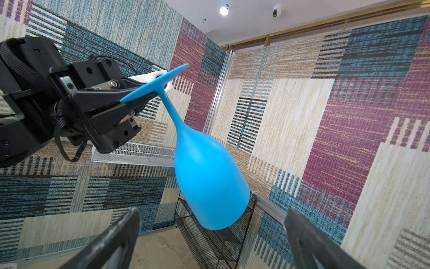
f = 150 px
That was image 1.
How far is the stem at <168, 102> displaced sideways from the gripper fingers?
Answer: 0.04 m to the left or so.
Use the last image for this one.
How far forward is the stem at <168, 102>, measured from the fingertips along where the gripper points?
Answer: Close to 0.10 m.
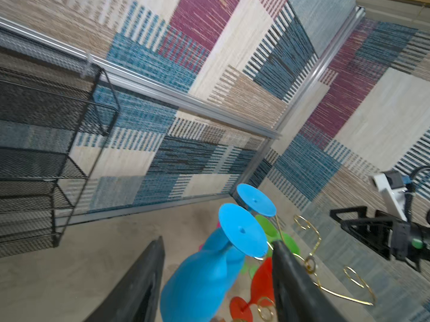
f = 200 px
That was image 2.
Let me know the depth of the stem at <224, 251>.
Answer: I'd say 0.28 m.
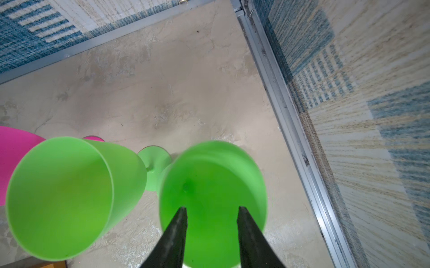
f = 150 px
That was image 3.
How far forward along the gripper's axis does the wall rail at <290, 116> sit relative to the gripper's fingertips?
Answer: 0.24 m forward.
